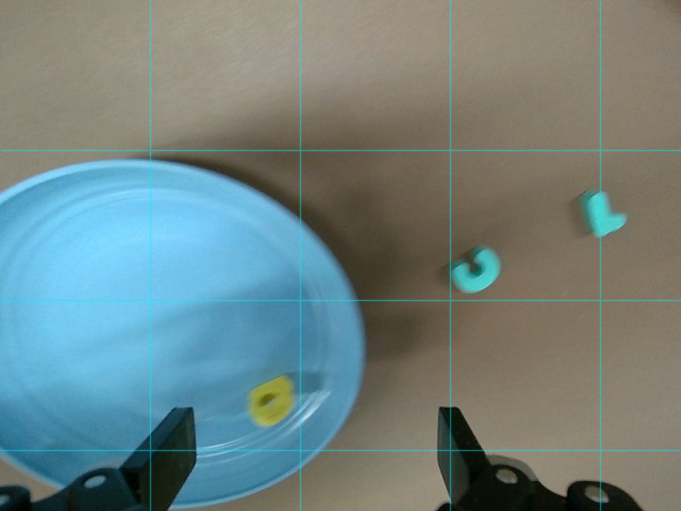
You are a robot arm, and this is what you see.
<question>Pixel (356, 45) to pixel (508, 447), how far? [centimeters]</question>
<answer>Close to 26.7 cm.</answer>
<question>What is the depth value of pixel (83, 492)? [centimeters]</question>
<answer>Estimated at 9.9 cm.</answer>
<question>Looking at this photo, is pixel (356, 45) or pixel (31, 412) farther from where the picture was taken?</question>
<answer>It's pixel (31, 412).</answer>
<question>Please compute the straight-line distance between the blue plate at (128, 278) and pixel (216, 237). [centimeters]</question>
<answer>Roughly 5.0 cm.</answer>
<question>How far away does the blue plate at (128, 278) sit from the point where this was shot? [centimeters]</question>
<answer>The camera is 20.3 cm from the blue plate at (128, 278).</answer>
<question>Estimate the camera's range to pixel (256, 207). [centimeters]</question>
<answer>Around 18.4 cm.</answer>
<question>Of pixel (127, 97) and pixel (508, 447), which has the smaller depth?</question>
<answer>Pixel (127, 97), by the look of it.</answer>
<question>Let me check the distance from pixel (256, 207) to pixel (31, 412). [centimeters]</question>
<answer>16.2 cm or so.</answer>
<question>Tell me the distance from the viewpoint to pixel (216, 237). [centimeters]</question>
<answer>Roughly 19.9 cm from the viewpoint.</answer>
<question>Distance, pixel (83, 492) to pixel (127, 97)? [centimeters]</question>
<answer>Roughly 15.4 cm.</answer>
